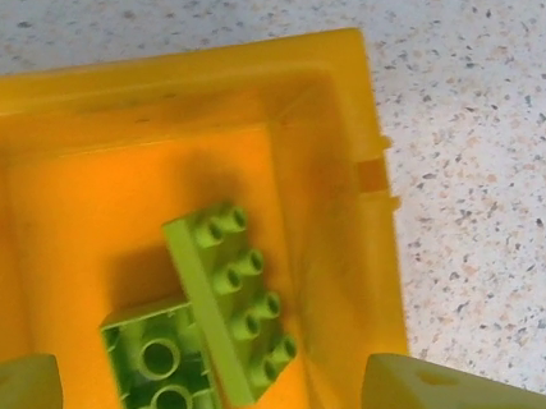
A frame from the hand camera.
1. Would the yellow bin @ <13, 197> be cut away before the middle if you cropped the photo bit by bit from its left side?
Yes.
2. From the middle of the image, which direction, right or left, should a sideways sweep go so that it meets the yellow bin @ <13, 197> on its way to the border?
Left.
